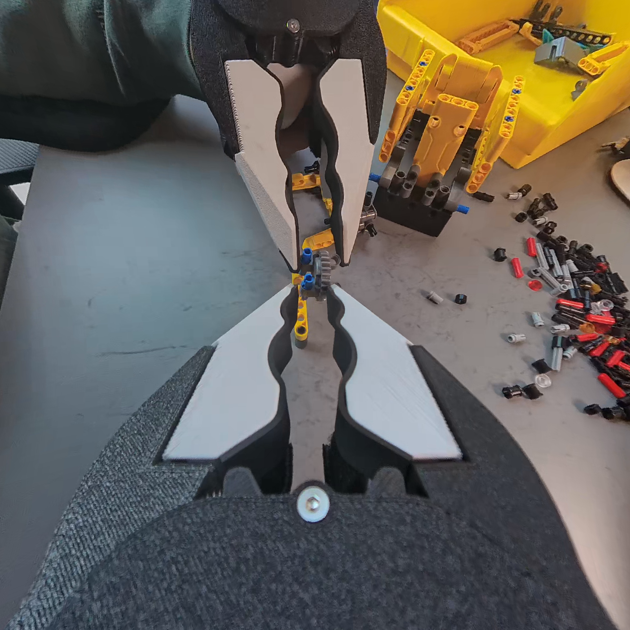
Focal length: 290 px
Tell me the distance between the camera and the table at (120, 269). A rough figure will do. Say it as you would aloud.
Twenty centimetres.
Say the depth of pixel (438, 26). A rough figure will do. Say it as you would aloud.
Thirty-two centimetres.
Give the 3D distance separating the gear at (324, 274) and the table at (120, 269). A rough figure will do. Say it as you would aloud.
Fifteen centimetres.
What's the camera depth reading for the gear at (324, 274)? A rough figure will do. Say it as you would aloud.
Fifteen centimetres.
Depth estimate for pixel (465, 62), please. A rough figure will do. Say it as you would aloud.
Twenty centimetres.
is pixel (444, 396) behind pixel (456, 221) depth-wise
No.
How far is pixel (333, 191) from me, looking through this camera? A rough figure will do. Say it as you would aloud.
Sixteen centimetres.
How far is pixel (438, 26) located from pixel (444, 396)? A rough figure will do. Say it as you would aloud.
Forty-three centimetres.
